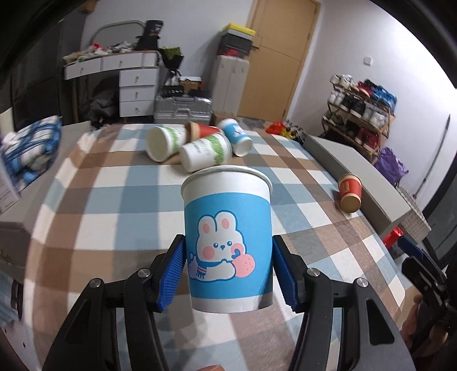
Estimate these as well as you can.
The span of the blue bunny cup from edge to edge is five centimetres.
The actual distance between the blue bunny cup at (227, 237) and the checked tablecloth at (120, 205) is close to twenty-two centimetres.
The camera sees the blue bunny cup at a depth of nine centimetres.
